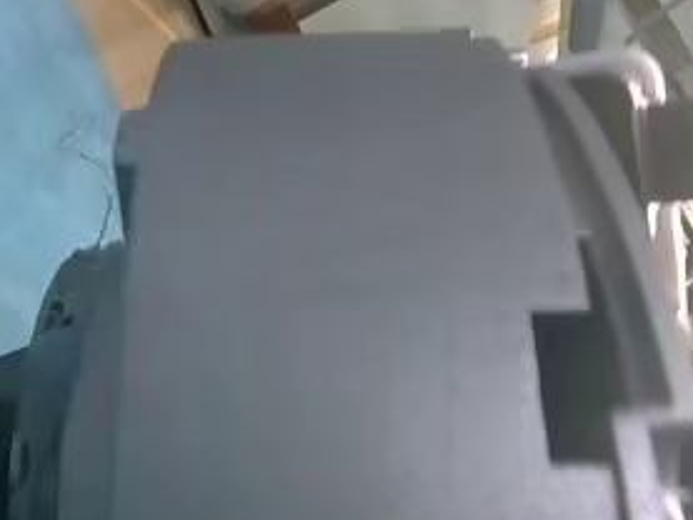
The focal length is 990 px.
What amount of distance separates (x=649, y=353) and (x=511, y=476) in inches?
0.51

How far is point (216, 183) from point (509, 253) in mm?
20

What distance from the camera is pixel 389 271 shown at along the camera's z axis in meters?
0.065

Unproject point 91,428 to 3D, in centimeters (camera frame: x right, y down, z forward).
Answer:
(-1.7, 1.1, 6.4)

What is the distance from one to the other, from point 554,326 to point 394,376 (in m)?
0.013

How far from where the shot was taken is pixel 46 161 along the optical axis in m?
0.318

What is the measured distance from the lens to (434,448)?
6.1 cm

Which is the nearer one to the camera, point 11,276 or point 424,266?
point 424,266

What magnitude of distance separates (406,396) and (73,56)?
0.389 meters

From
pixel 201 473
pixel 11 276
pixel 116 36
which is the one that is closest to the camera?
pixel 201 473

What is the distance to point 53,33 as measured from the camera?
40.7 cm

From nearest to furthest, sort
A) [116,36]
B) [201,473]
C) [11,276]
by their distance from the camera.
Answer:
1. [201,473]
2. [11,276]
3. [116,36]

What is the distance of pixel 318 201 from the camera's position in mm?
68

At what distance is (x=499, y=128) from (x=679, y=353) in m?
0.020

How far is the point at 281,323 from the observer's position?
0.062 metres

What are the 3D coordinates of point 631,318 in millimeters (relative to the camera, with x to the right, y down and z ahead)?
(18, 4, 67)

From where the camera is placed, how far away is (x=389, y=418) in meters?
0.061

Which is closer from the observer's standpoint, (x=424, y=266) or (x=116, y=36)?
(x=424, y=266)

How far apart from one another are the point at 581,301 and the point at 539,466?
1.1cm

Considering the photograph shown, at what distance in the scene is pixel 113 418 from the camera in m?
0.063

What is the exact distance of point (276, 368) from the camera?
61 millimetres

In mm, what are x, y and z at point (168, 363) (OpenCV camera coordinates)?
(-11, 6, 60)
